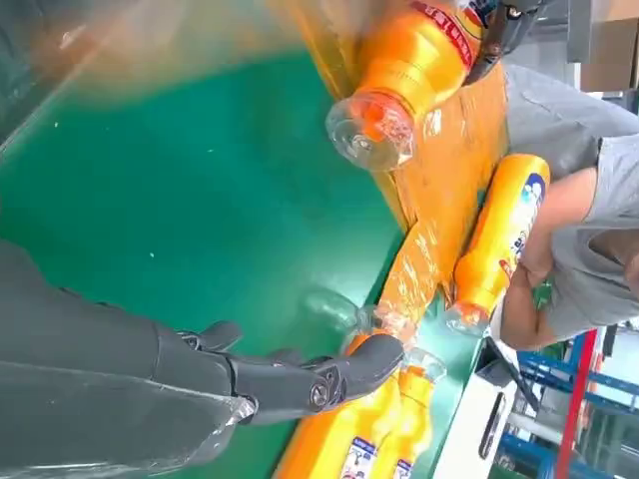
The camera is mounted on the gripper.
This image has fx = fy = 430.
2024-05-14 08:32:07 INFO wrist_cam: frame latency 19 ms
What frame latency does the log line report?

The log line reports a frame latency of 19 ms.

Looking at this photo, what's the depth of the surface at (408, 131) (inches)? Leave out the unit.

11.9

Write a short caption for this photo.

Robot hands handling bottles at a work table

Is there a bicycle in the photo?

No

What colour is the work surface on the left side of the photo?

Green

